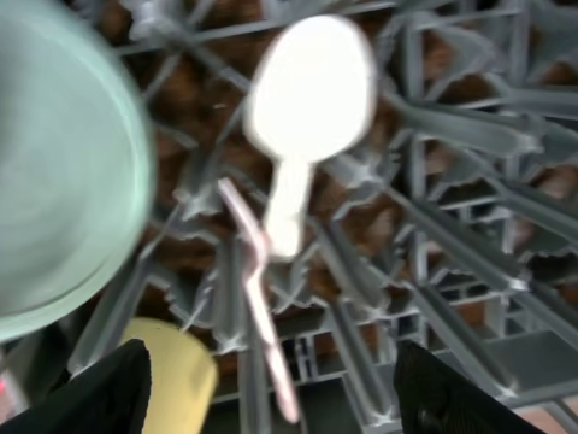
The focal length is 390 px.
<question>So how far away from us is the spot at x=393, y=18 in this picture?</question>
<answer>Approximately 7.1 in.</answer>
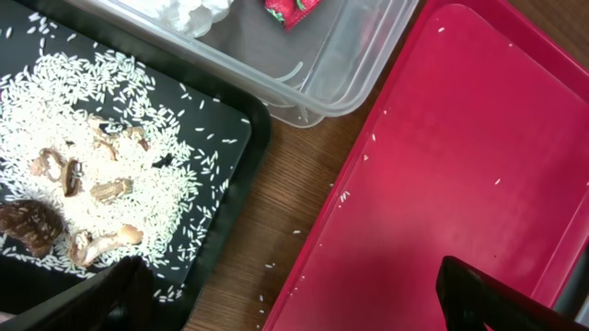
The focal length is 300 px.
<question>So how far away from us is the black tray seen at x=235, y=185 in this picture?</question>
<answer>Approximately 9.4 in.</answer>
